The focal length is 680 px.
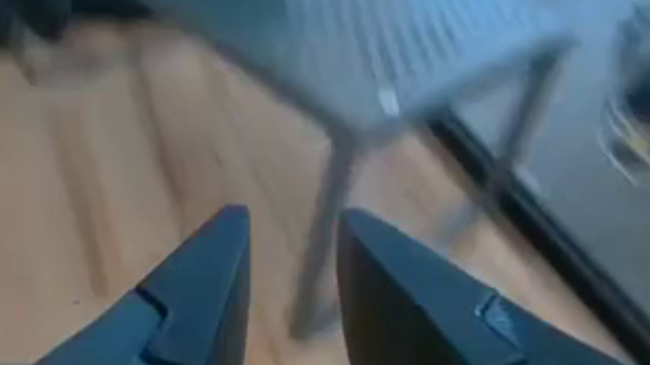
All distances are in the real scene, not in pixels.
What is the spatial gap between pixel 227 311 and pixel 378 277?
0.02 meters

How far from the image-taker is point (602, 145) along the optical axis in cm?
245.5

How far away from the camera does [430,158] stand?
1.903 ft

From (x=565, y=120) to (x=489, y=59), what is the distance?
2276 millimetres

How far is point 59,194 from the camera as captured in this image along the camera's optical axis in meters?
0.44

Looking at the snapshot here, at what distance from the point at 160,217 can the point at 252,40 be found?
0.16 m

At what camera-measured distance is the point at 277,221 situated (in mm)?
473

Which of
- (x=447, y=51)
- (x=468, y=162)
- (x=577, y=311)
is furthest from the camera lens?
(x=468, y=162)

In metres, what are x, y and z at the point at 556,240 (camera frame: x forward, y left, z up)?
(0.509, -0.162, -0.039)

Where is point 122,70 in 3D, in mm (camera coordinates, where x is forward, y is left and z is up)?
(569, 176, 97)

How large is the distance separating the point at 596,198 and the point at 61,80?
1.95m

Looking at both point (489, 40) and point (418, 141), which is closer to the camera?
point (489, 40)

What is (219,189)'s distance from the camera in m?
0.48

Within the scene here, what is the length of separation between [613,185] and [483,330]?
2.36 metres

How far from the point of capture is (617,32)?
3.32 meters

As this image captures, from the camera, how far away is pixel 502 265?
500 mm

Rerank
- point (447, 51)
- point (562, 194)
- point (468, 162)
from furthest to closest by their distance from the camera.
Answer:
point (562, 194) > point (468, 162) > point (447, 51)

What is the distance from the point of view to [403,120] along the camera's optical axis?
0.33 meters

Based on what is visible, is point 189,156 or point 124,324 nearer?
point 124,324

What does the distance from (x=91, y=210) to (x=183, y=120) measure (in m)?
0.13

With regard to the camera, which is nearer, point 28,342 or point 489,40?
point 28,342

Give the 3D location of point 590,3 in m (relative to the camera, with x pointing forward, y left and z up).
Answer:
(3.568, -1.343, 0.923)

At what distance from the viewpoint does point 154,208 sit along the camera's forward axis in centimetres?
45.3
